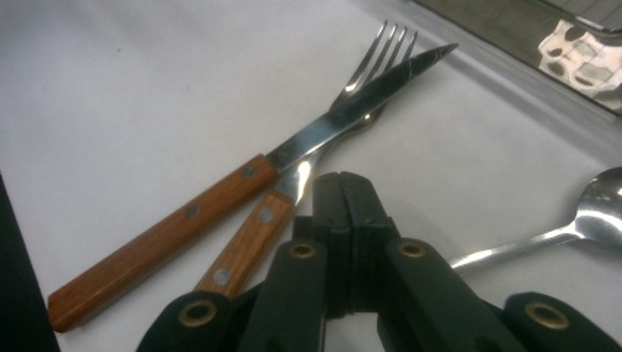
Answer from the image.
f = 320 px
Q: If this image were split down the middle into two tiles, which tile would lack the brown wooden handle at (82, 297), right or left?
A: right
Q: If a pan meant to centre the brown wooden handle went the right way but far too far, which edge of the view would the brown wooden handle drift toward, left or right?
A: right
